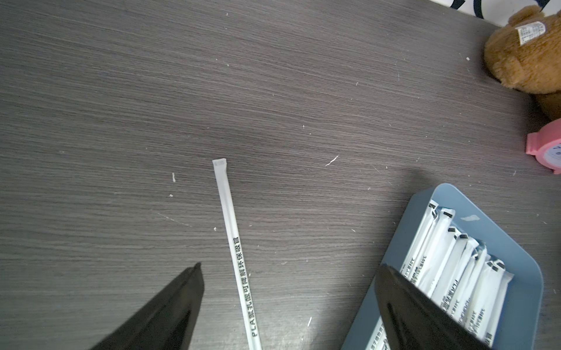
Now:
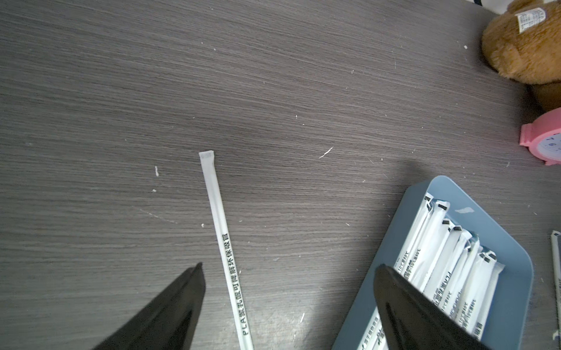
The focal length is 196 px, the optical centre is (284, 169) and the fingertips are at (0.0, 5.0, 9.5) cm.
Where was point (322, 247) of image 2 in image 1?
[329, 252]
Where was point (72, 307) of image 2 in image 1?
[95, 303]
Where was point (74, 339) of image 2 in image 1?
[95, 334]
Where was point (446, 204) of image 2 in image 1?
[451, 211]
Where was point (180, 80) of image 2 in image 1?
[196, 94]
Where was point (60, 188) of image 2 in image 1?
[87, 192]
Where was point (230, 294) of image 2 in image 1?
[240, 295]
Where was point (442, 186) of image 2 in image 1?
[447, 194]
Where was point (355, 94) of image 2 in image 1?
[359, 105]
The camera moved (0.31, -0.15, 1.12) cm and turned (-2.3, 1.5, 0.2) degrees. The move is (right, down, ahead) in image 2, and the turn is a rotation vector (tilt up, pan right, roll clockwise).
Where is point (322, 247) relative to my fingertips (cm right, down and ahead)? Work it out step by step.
Same point in image 1: (329, 252)
Lens distortion: small
Without the rotation = (329, 252) rotated by (2.3, -1.5, -0.2) degrees = (323, 242)
Shift in y = 242 − 247 = -5 px, too small to triangulate
Depth ≈ 22.2 cm
Right of the camera ≈ 4.4 cm
Down from the camera ≈ 8.3 cm
Offset = (right, down, depth) − fingertips = (4.4, 8.3, 22.2) − (0.0, 5.0, 9.5) = (4.4, 3.3, 12.7) cm
Would closing now pinch that exact spot? no
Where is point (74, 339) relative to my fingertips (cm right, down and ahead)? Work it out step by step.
Same point in image 1: (95, 334)
Lens distortion: small
Without the rotation = (95, 334) rotated by (2.3, -1.5, -0.2) degrees = (92, 326)
Shift in x = 92 − 74 = 18 px
Pixels from centre = 92 − 284 = -192 px
Depth = (focal length × move right − pixels from centre × move ahead) ÷ shift = (196 × 0.31 − (-192) × 1.12) ÷ 18 = (60.76 − (-215.04)) ÷ 18 = 275.8 ÷ 18 = 15.3 cm
Right of the camera ≈ -16.4 cm
Down from the camera ≈ 12.4 cm
Offset = (right, down, depth) − fingertips = (-16.4, 12.4, 15.3) − (0.0, 5.0, 9.5) = (-16.4, 7.4, 5.8) cm
Would closing now pinch that exact spot? no
